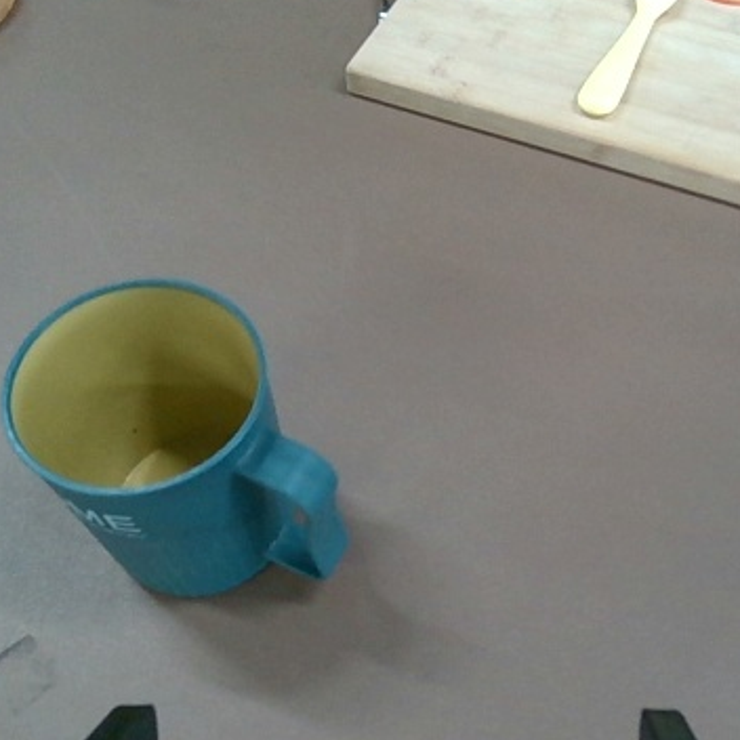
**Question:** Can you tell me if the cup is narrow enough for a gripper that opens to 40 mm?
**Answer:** No

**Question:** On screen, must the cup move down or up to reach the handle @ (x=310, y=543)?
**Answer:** Down

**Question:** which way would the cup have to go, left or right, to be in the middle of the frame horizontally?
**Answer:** Right

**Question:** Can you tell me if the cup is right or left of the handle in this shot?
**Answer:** Left

